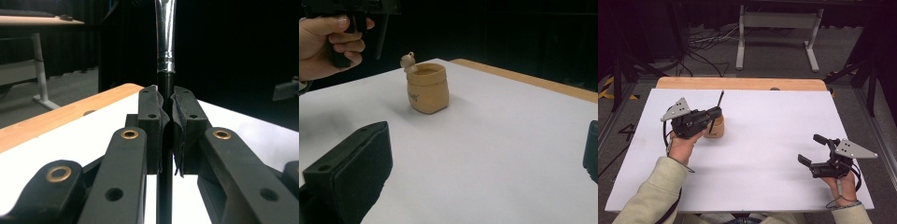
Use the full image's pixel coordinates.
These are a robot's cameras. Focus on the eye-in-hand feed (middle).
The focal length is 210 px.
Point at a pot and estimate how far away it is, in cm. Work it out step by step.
Location: (429, 88)
Endpoints: (407, 86), (446, 78)
Size in the image = √((446 − 407)² + (86 − 78)²) = 40 px
Physical size ≈ 7.5 cm
Distance from the camera = focal length × physical size ÷ size in the image = 210 × 7.5 ÷ 40 = 39.4 cm
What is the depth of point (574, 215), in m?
0.20
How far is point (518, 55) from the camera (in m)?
1.58
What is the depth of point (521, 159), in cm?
27.7
